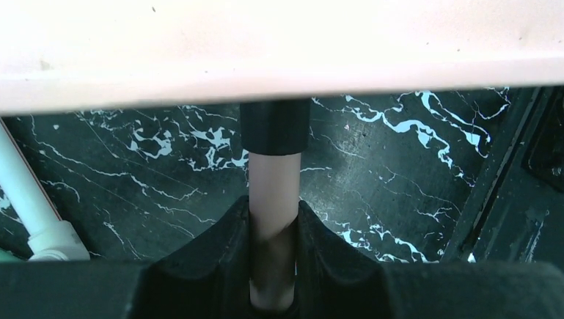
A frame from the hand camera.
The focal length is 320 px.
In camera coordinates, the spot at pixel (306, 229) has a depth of 4 inches.
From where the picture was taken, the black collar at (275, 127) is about 4 inches away.
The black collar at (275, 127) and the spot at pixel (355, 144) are 10 inches apart.
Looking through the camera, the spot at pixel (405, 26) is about 3 inches away.
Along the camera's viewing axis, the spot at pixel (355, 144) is 14 inches out.
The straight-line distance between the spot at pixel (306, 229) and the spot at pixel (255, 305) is 2 inches.
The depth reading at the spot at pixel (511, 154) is 15 inches.
